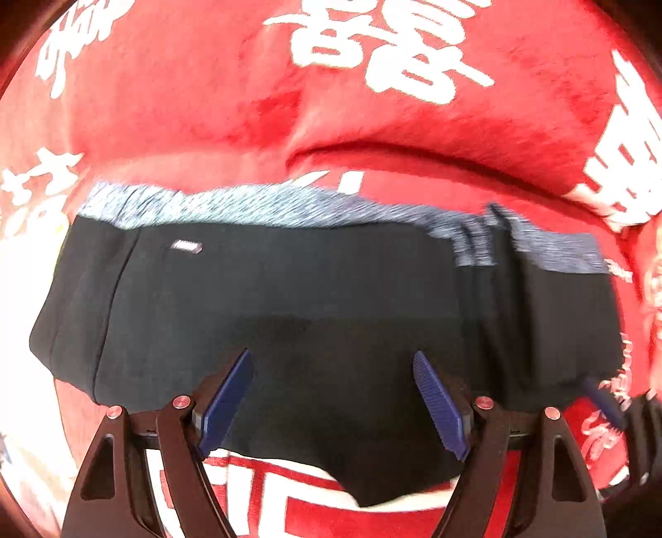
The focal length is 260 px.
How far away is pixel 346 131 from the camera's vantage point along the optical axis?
0.676 ft

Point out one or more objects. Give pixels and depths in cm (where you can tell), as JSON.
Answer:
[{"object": "red blanket", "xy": [185, 124], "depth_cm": 19.7}, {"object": "black pants", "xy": [289, 314]}]

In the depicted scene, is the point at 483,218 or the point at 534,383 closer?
the point at 534,383

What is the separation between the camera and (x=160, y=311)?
5.85 inches

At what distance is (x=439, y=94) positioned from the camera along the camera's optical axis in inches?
6.39

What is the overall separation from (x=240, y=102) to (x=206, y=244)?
144 mm

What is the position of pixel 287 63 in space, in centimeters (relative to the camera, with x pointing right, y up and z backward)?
(-3.9, 18.7, -15.9)

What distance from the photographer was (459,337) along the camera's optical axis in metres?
0.149

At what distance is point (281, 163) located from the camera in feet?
0.817

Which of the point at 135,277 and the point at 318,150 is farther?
the point at 318,150

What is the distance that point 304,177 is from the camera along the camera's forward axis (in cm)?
24.7

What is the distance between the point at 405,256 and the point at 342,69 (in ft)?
0.540

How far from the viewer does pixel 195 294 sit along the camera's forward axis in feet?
0.517

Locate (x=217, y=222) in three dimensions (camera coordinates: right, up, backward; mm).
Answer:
(-90, 46, -182)

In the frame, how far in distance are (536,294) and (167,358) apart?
0.898ft

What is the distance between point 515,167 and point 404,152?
0.135m

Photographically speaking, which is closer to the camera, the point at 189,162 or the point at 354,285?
the point at 354,285

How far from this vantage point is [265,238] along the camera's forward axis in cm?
18.0
